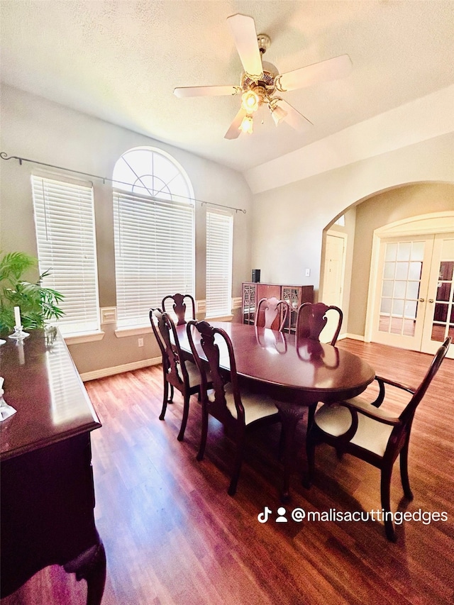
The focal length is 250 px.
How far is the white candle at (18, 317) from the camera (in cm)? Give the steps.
Endpoints: (16, 306), (18, 326)
Physical size ≈ 15.7 cm
Size in the image = √((18 - 16)² + (326 - 306)²) = 20 px
Distance = focal length · physical size / size in the image = 250 · 15.7 / 20 = 196.2 cm
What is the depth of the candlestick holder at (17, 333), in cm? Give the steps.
Endpoints: (8, 336), (29, 335)
Physical size ≈ 15.9 cm
Size in the image = √((29 - 8)² + (336 - 335)²) = 21 px
Distance = focal length · physical size / size in the image = 250 · 15.9 / 21 = 189.3 cm
